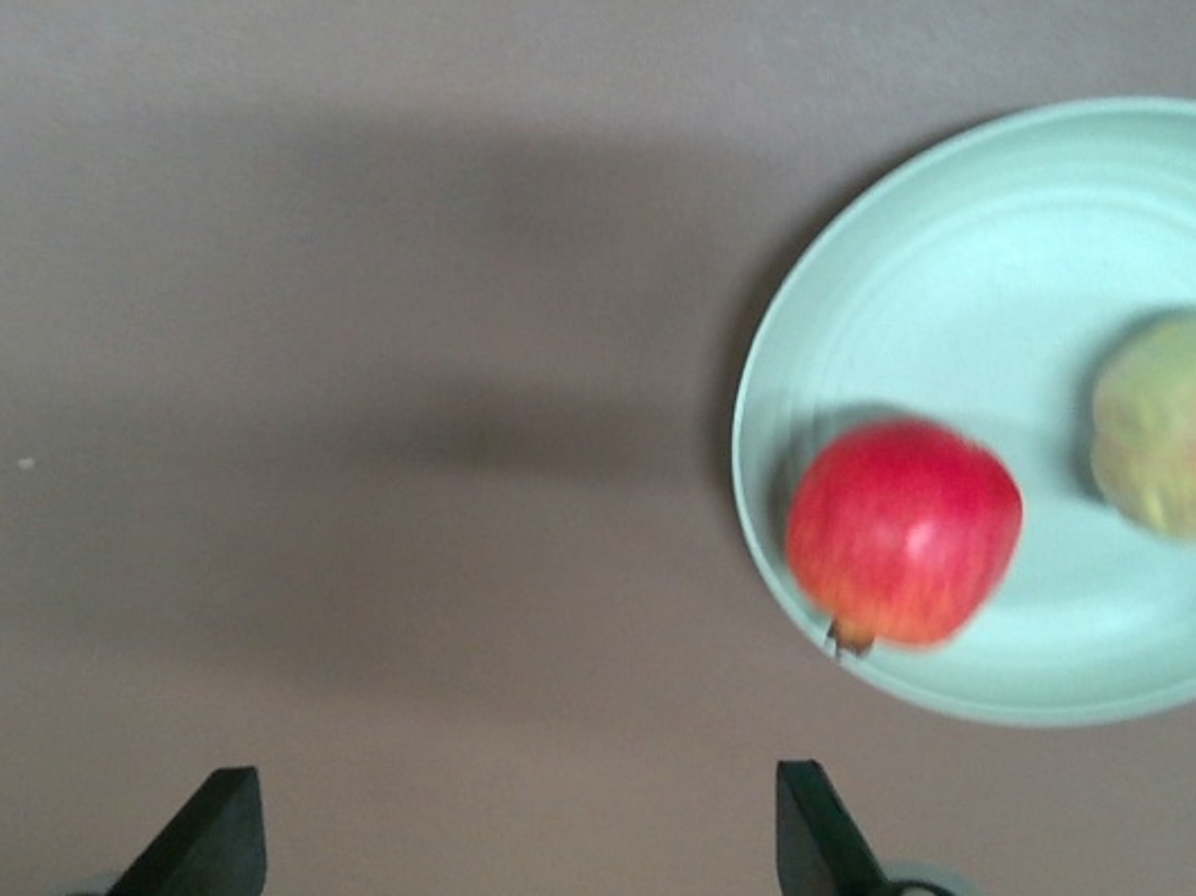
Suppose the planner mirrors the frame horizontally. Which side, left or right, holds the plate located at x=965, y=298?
Left.
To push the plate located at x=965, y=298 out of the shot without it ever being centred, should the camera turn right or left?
Left.
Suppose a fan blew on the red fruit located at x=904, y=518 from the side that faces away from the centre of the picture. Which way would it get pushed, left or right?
Left.
